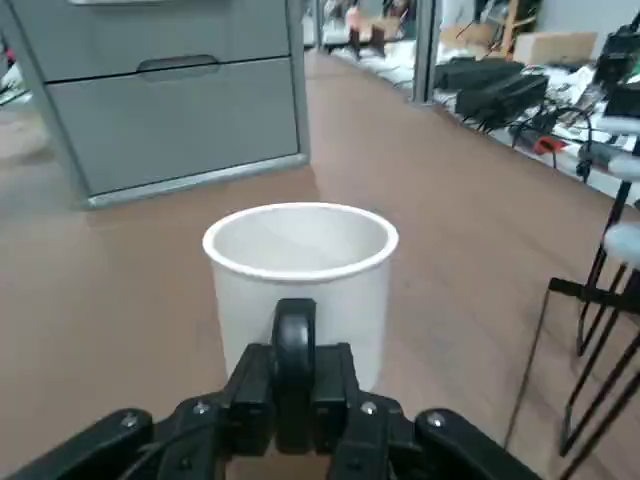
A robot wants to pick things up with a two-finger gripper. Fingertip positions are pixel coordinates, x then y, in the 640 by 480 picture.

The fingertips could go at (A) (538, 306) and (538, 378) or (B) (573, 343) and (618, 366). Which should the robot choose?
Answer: B

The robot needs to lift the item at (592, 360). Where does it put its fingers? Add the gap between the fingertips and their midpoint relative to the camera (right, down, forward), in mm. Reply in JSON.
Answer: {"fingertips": [[573, 344], [618, 365]], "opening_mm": 26, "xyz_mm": [178, 72, 251]}

